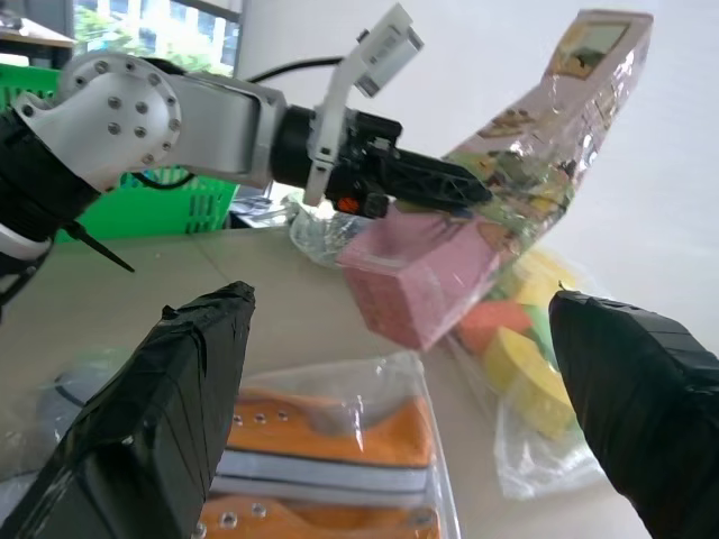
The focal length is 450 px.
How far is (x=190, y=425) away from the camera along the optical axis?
0.07 meters

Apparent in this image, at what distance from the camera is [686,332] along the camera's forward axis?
72mm

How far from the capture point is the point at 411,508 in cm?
28.5

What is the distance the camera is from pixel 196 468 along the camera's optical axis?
0.07m

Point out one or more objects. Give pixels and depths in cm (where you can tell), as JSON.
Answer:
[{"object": "long pink box", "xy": [494, 191], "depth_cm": 27.6}, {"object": "green basket", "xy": [170, 202]}]

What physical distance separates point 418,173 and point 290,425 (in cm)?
18.3

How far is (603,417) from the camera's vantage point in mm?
79

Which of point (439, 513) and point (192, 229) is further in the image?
point (192, 229)

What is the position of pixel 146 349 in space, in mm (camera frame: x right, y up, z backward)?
(-32, -13, -67)

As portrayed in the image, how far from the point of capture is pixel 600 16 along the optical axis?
1.016 ft

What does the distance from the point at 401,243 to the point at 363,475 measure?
6.01 inches

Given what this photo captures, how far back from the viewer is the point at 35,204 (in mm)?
230

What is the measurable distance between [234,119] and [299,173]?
0.05m

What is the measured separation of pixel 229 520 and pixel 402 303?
159mm

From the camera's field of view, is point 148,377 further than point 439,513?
No

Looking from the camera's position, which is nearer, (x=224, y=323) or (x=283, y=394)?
(x=224, y=323)

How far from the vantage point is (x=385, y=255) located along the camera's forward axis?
258mm

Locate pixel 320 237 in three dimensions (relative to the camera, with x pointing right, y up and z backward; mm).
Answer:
(-49, 44, -647)
